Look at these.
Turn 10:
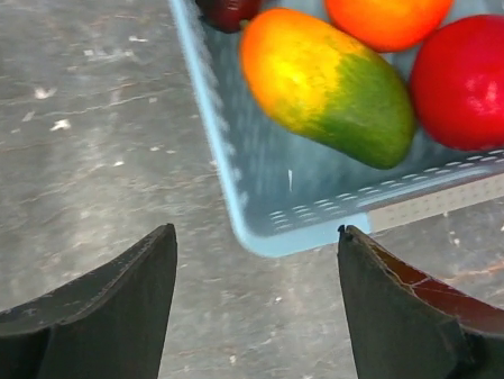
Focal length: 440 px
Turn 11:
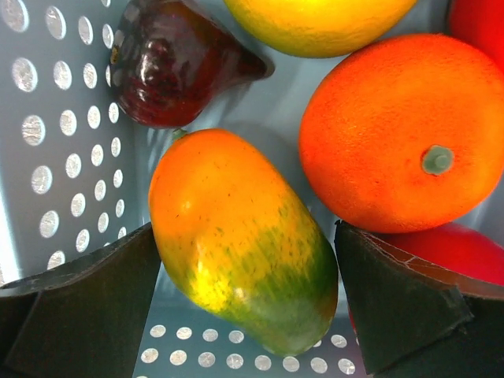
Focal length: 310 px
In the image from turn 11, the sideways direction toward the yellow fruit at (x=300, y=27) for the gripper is right.
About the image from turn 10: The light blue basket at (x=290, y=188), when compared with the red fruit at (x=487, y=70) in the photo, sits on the left.
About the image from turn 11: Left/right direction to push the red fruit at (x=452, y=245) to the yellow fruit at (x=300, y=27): left.
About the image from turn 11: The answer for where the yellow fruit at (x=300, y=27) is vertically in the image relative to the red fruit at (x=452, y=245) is up.
